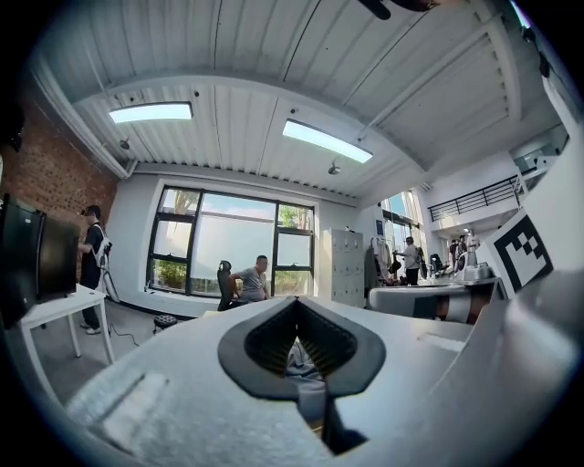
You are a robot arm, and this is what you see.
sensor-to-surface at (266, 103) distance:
119 centimeters.
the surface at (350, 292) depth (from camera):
236 centimeters.
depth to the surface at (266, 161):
221 centimeters.
